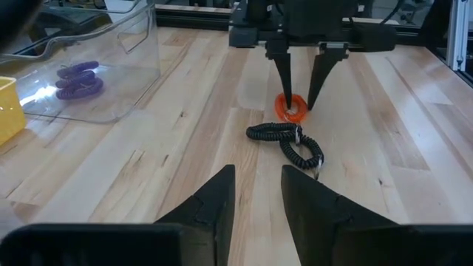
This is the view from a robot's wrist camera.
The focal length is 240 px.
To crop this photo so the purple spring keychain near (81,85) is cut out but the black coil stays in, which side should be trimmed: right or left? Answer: left
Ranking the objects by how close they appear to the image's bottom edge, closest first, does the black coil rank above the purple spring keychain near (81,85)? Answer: yes
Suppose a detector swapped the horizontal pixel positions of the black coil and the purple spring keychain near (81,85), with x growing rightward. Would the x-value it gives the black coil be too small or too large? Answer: too small
